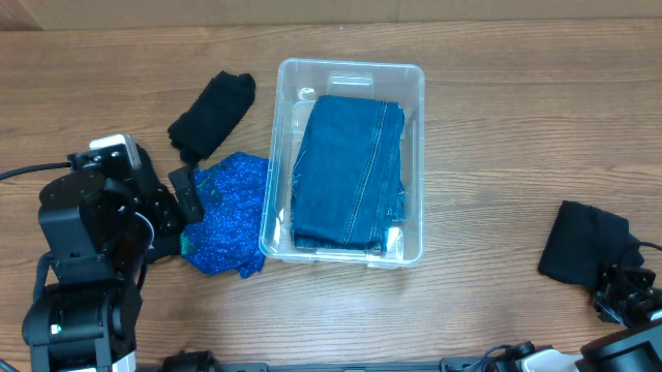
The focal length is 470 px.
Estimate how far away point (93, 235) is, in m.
0.422
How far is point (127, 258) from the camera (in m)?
0.471
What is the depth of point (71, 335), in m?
0.391
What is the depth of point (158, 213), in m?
0.548
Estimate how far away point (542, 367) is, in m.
0.614
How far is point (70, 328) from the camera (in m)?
0.391
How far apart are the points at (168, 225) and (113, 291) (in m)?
0.154
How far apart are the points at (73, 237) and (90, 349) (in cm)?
9.7
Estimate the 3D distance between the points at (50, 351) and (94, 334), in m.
0.038
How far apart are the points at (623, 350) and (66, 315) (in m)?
0.509
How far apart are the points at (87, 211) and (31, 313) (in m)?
0.095
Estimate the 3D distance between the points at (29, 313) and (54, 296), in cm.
2.8
